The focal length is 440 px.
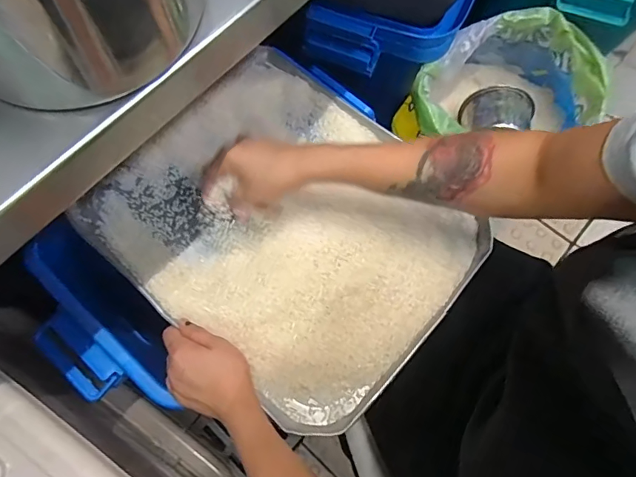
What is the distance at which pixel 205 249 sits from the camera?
1.761 feet

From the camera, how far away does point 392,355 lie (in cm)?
50.3

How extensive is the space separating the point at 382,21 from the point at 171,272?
45.9 cm

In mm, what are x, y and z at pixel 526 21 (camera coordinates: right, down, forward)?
(309, -323, 680)

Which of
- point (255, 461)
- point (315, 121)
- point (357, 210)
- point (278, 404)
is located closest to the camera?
point (255, 461)

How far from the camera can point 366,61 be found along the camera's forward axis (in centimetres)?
67.6

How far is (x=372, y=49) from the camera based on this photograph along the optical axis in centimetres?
66.6

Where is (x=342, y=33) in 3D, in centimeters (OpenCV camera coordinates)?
(3.5, -30.1, 65.4)

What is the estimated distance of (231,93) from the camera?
60.4 centimetres

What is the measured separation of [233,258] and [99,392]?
0.22m

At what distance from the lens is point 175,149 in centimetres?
57.6

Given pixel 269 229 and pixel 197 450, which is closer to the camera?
pixel 269 229

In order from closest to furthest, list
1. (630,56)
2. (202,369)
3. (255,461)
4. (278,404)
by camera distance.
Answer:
(255,461), (202,369), (278,404), (630,56)

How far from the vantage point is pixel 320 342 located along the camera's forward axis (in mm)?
494

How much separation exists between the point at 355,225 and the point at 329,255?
0.05 m

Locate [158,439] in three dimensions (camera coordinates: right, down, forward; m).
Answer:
(-0.246, 0.310, 0.665)

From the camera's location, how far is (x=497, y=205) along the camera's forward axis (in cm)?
41.5

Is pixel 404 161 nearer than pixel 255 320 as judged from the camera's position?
Yes

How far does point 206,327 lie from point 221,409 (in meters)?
0.10

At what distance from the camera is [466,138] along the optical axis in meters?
0.41

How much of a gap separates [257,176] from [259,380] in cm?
22.9

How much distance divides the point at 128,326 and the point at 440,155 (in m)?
0.47

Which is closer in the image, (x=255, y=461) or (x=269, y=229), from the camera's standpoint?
(x=255, y=461)
